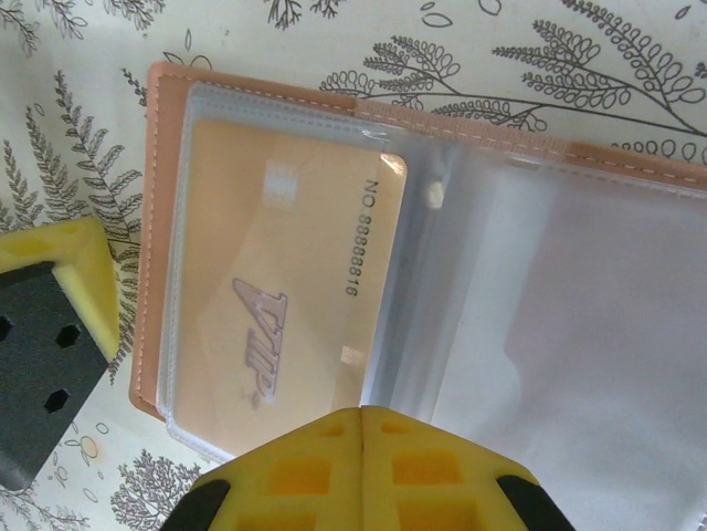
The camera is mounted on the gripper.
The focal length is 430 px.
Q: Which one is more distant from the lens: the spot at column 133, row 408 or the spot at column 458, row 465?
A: spot at column 133, row 408
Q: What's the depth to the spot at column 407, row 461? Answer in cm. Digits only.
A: 7.1
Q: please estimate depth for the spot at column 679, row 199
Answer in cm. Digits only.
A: 7.6
